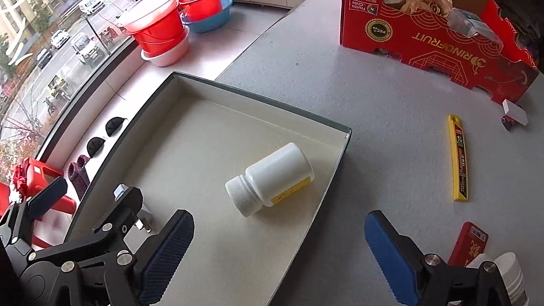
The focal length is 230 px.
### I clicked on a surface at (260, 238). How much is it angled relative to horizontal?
1 degree

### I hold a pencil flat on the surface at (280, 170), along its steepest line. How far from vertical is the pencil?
76 degrees

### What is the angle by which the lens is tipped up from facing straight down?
28 degrees

